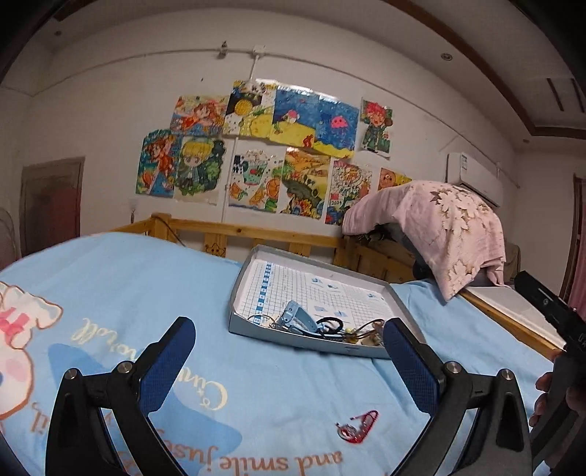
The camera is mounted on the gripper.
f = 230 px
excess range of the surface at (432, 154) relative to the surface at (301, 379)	101.3 cm
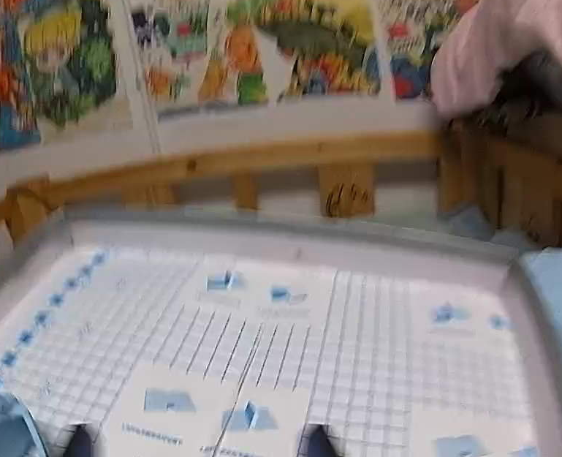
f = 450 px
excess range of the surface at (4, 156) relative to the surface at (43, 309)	76.8 cm
